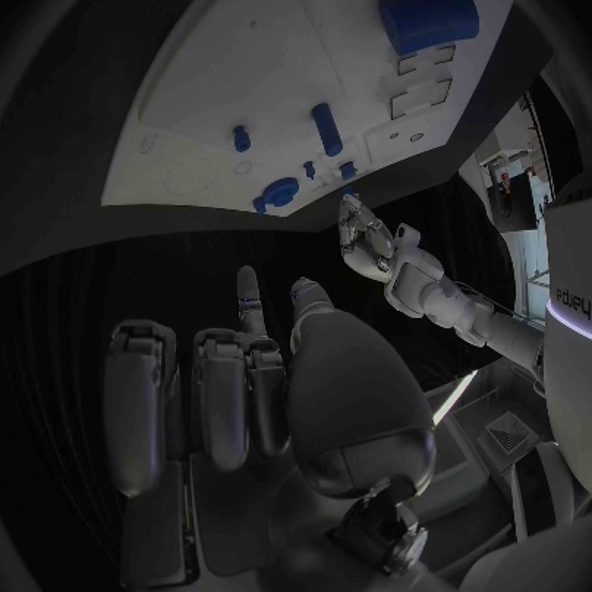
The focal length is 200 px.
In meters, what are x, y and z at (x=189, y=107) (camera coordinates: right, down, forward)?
(-0.069, -0.102, 0.097)

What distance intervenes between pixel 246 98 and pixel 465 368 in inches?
66.15

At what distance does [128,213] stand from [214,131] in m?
0.156

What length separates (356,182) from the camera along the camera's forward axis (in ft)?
1.363

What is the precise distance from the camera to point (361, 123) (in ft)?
0.665

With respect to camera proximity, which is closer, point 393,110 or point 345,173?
point 393,110

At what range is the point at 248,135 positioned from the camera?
142 millimetres

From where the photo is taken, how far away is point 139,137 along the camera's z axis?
0.104 meters

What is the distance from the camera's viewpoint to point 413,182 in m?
0.522

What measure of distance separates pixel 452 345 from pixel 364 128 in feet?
4.454

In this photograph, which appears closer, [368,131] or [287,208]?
[368,131]

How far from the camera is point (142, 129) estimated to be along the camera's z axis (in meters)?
0.101

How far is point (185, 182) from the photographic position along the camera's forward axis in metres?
0.191

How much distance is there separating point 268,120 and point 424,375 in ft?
4.620

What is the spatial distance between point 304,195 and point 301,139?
0.675 ft

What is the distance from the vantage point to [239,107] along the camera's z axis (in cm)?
11.8

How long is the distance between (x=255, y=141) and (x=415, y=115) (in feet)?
0.673

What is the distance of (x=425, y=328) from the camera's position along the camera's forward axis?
1066mm

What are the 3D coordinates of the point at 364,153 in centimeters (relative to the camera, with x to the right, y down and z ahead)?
(10.8, -18.2, 27.3)

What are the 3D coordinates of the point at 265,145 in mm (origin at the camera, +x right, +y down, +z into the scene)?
(-29, -122, 176)

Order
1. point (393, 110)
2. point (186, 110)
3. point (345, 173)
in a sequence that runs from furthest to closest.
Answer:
point (345, 173)
point (393, 110)
point (186, 110)

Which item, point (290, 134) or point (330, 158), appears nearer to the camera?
point (290, 134)

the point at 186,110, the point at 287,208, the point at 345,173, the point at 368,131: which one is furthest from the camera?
the point at 287,208
